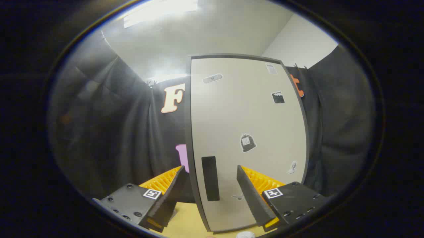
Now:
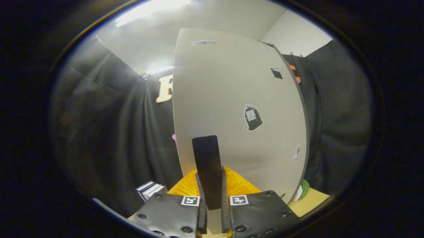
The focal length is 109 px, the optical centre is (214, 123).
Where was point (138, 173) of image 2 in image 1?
[139, 179]
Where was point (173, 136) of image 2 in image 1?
[176, 147]
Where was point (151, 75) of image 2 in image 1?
[157, 84]
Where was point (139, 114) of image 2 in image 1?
[144, 123]
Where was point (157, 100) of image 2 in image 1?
[162, 110]
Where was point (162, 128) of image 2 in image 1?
[166, 138]
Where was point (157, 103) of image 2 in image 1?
[162, 114]
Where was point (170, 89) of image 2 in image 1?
[176, 100]
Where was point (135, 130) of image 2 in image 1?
[139, 138]
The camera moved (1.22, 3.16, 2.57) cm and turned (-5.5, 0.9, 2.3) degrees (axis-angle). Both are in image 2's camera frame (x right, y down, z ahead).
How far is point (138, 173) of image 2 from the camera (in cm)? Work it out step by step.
Same point in image 1: (139, 179)
Lens distortion: too large to triangulate
Depth by eye ~ 55.7 cm
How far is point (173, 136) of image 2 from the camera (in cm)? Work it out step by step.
Same point in image 1: (176, 147)
Lens distortion: too large to triangulate
Depth by eye ~ 71.1 cm
